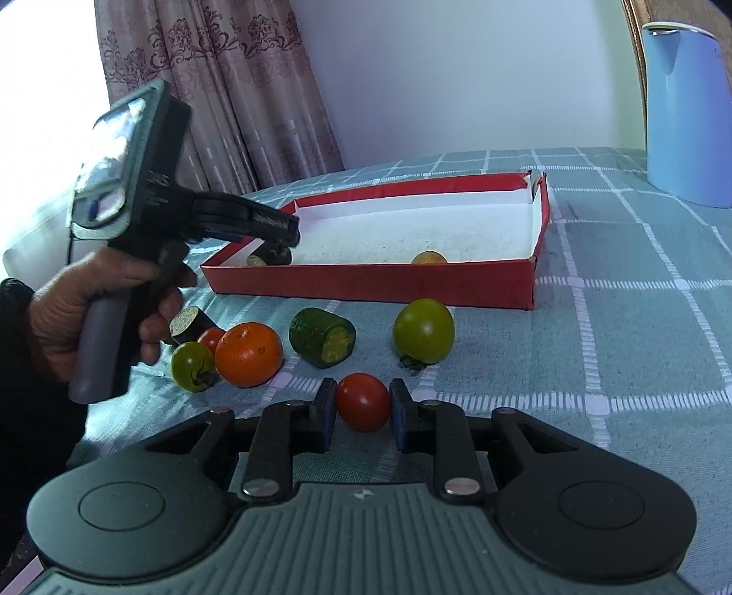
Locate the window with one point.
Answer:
(41,92)

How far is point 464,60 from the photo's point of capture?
34.41 inches

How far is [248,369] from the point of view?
19.7 cm

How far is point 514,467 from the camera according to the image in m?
0.066

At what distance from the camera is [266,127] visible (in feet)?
3.593

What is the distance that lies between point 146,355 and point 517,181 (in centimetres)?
36.1

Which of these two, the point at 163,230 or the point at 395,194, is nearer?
the point at 163,230

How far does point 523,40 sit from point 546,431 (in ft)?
3.741

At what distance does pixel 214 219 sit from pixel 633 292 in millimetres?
277

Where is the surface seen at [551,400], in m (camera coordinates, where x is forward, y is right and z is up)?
(0.139, 0.089, -0.045)

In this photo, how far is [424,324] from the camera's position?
0.174 metres

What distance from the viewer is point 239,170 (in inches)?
41.63

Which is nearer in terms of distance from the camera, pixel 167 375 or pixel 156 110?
pixel 156 110

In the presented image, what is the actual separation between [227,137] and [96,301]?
1078 mm

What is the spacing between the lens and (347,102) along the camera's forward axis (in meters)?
1.229

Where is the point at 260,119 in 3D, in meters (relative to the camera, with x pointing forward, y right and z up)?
(1.070, -0.369, 0.669)

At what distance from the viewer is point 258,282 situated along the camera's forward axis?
11.65 inches

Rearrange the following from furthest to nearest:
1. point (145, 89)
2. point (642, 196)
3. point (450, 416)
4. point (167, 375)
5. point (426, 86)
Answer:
point (426, 86) → point (642, 196) → point (167, 375) → point (145, 89) → point (450, 416)
